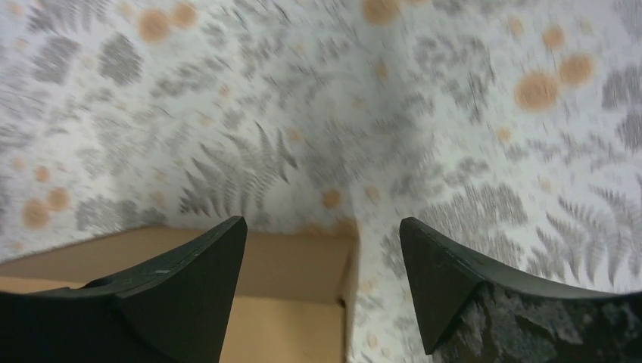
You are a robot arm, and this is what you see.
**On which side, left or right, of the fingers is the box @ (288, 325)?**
left

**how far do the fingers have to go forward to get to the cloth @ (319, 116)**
approximately 20.7 centimeters

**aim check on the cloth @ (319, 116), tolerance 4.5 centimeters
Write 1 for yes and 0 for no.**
0

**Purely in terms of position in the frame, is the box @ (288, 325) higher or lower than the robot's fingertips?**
lower

